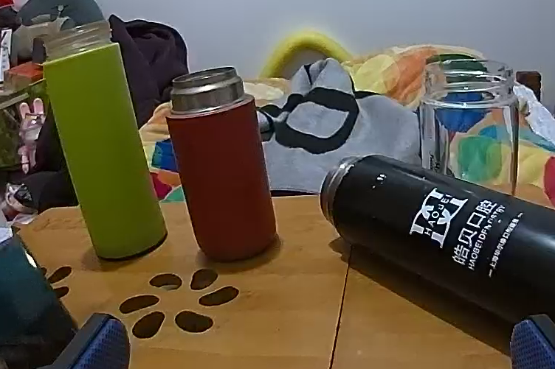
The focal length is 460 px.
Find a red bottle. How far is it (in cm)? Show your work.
Pixel: (220, 176)
Endpoints: (202, 71), (239, 261)
Apparent size = √((239 - 202)² + (261 - 71)²) = 194 px
Actual size ≈ 13.3 cm
Distance = focal length · actual size / apparent size = 460 · 13.3 / 194 = 31.5 cm
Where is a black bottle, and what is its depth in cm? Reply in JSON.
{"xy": [489, 250], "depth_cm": 20.4}
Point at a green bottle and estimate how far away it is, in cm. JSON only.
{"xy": [102, 154], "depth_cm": 30.9}
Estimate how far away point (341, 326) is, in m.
0.24
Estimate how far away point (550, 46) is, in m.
1.65
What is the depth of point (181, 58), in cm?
113.1
